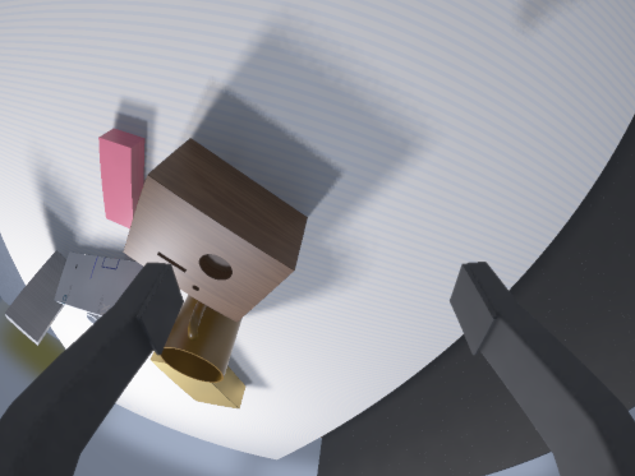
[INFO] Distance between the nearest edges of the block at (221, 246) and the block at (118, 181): 0.017 meters
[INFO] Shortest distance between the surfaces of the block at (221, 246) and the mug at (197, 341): 0.021 meters
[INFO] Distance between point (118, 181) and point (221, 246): 0.133 meters
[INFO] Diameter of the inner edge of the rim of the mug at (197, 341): 0.072 meters
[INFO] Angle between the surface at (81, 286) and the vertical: 25°
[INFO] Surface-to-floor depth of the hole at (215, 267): 0.010 meters
